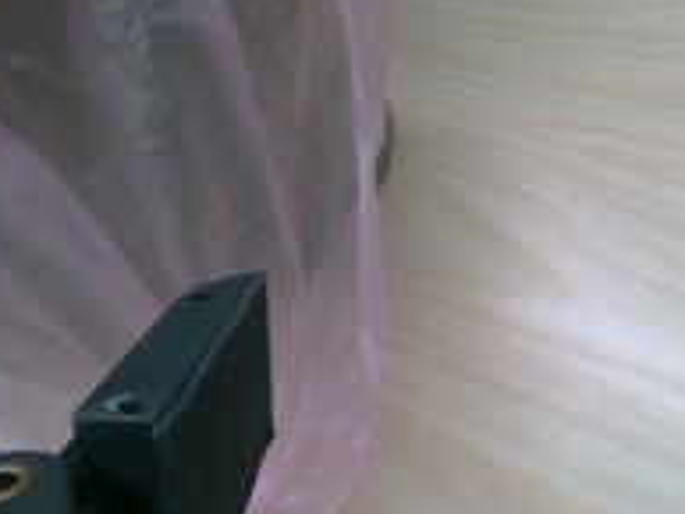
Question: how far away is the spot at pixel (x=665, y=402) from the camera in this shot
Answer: 17.2 centimeters

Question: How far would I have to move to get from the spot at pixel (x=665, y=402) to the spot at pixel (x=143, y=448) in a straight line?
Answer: 13.9 centimeters

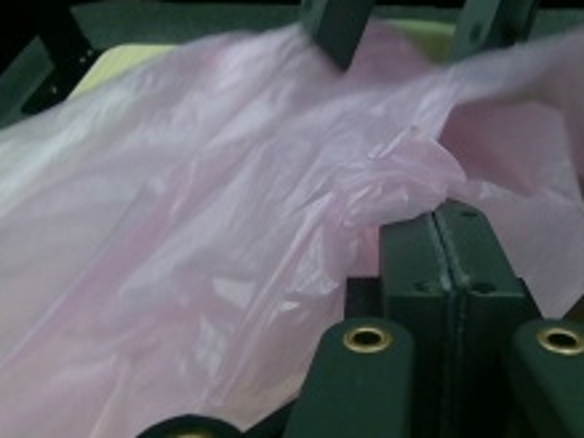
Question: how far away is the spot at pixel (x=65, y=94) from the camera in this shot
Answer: 183.8 centimeters

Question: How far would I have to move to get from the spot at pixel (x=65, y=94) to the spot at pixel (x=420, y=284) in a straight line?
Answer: 192.0 centimeters

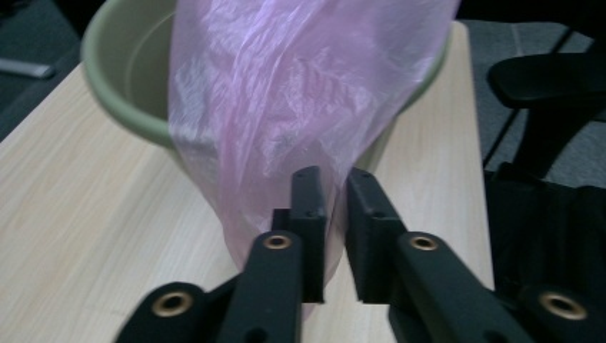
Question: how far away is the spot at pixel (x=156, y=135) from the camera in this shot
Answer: 13.1 centimeters

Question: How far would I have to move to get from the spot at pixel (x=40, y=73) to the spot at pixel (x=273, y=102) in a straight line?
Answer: 197.1 centimeters

